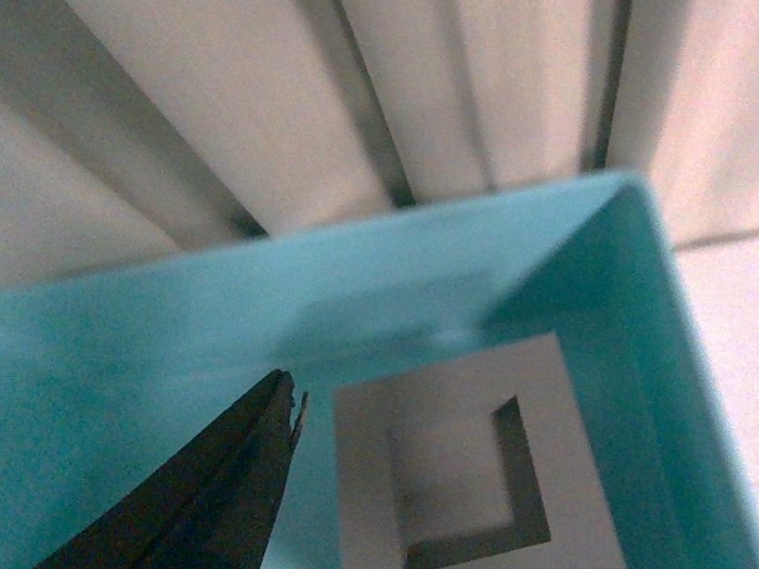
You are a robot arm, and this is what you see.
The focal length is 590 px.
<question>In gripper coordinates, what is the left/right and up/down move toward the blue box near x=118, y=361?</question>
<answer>20 cm to the left / 15 cm down.</answer>
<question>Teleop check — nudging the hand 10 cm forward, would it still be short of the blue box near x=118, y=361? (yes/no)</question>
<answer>Yes.</answer>
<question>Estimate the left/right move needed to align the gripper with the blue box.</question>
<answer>20 cm to the left.</answer>
